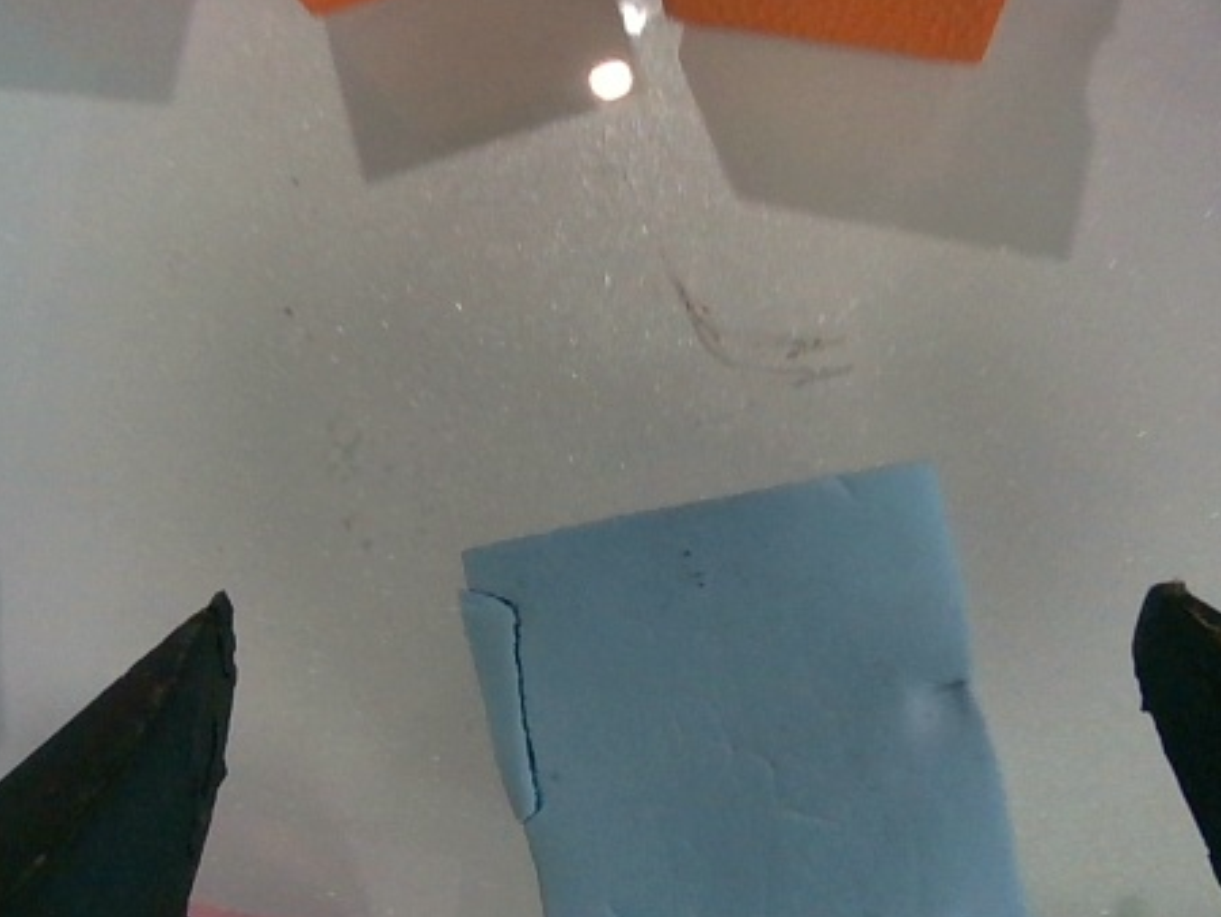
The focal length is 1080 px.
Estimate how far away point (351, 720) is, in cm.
19.8
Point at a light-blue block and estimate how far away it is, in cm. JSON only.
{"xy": [744, 750], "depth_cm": 12.1}
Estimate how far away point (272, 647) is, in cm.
20.5
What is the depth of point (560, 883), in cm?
12.3
